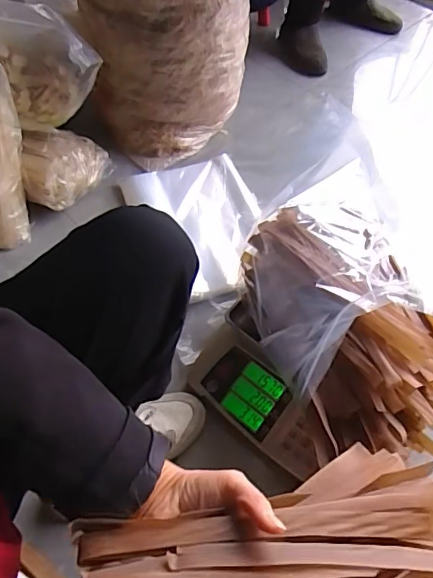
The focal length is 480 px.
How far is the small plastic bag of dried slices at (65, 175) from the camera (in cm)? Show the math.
Edge pixels: (21, 165), (110, 165)
Physical size ≈ 19.5 cm
Size in the image = 110 - 21 = 89 px
Distance = focal length × physical size / size in the image = 480 × 19.5 / 89 = 105.2 cm
